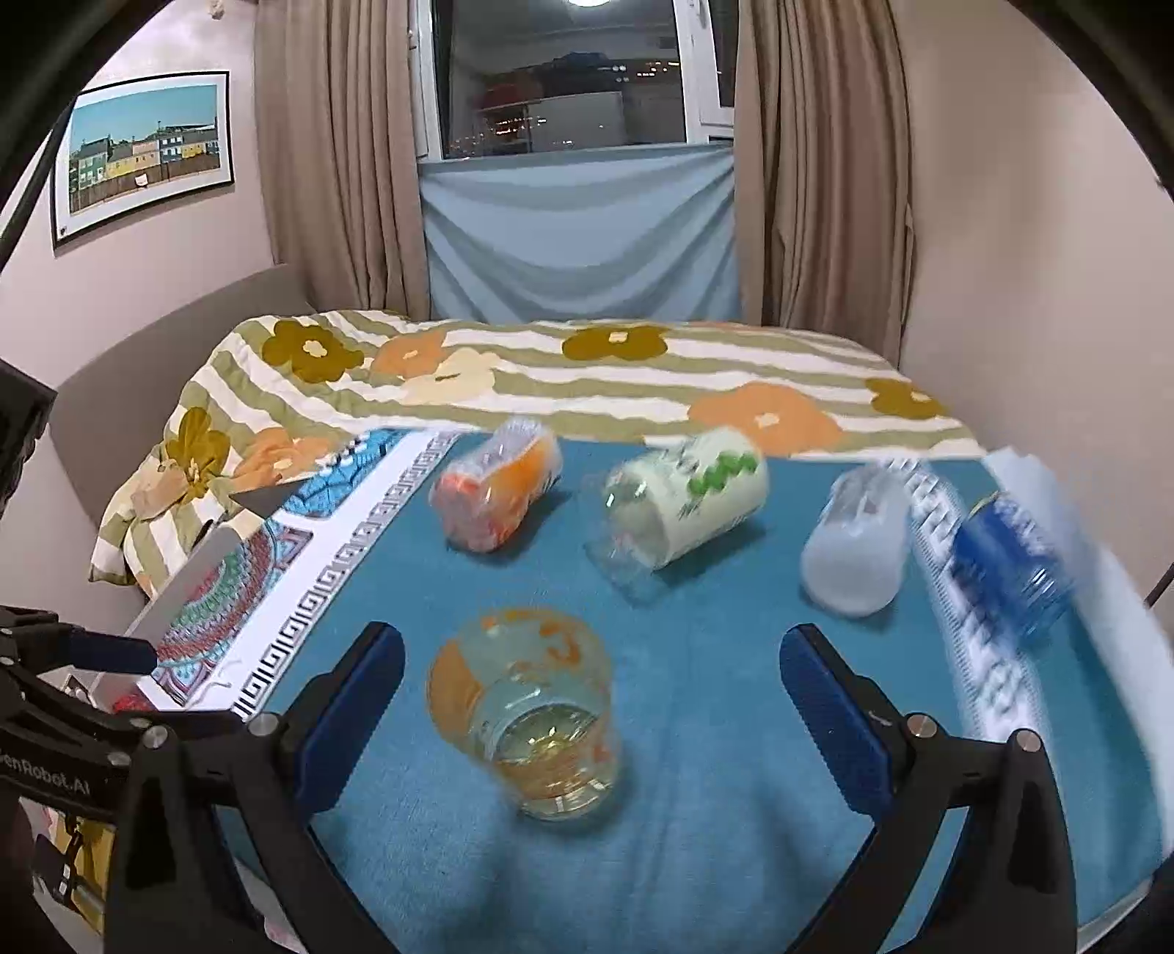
Question: Along the camera's left-right direction, which way would the orange-red cup near (x=499, y=483) have to move to get farther from the green-print cup near (x=682, y=505): right or left? Format: JSON
Answer: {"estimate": "left"}

Question: If the green-print cup near (x=682, y=505) and the orange-red cup near (x=499, y=483) swapped places, would the green-print cup near (x=682, y=505) end up farther left in the picture? Format: JSON
Answer: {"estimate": "yes"}

